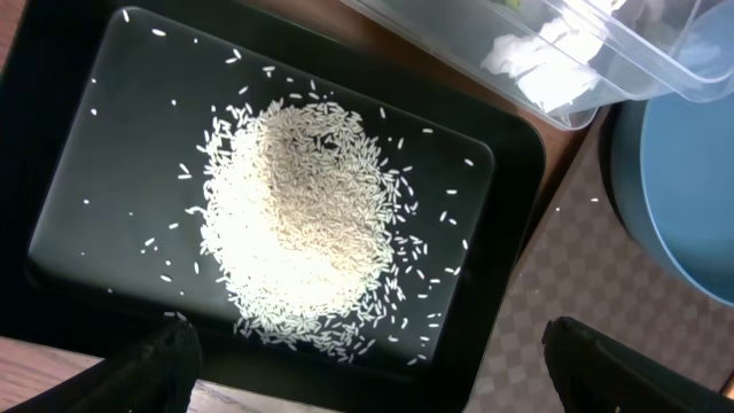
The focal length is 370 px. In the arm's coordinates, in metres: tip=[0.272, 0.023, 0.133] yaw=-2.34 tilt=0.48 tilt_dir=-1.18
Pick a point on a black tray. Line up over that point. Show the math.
Black tray: at (70, 317)
Going straight down, the gripper lands at: (322, 257)
Gap right in the image ~ -0.137 m
Gap up in the image ~ -0.028 m
Image right, in the arm's axes = (cos(yaw), sin(yaw)) = (cos(-2.34), sin(-2.34)) = (-0.696, -0.718)
Image up, in the arm's axes = (-sin(yaw), cos(yaw)) = (0.718, -0.696)
Move = gap right * image right + gap up * image up = -0.137 * (-0.696, -0.718) + (-0.028) * (0.718, -0.696) = (0.075, 0.118) m
Goal = tip + move = (0.272, 0.023) + (0.075, 0.118) = (0.347, 0.141) m
Length of the move = sqrt(0.075**2 + 0.118**2) = 0.140 m
Lined up to begin with (within 0.02 m)? 0.140 >= 0.02, so no
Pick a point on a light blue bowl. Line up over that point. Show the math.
Light blue bowl: at (671, 162)
Going straight down, the gripper lands at: (322, 257)
Gap right in the image ~ 0.258 m
Gap up in the image ~ 0.067 m
Image right, in the arm's axes = (cos(yaw), sin(yaw)) = (cos(-2.34), sin(-2.34)) = (-0.696, -0.718)
Image up, in the arm's axes = (-sin(yaw), cos(yaw)) = (0.718, -0.696)
Move = gap right * image right + gap up * image up = 0.258 * (-0.696, -0.718) + 0.067 * (0.718, -0.696) = (-0.131, -0.232) m
Goal = tip + move = (0.272, 0.023) + (-0.131, -0.232) = (0.141, -0.209) m
Length of the move = sqrt((-0.131)**2 + (-0.232)**2) = 0.266 m
Lined up to begin with (within 0.02 m)? 0.266 >= 0.02, so no
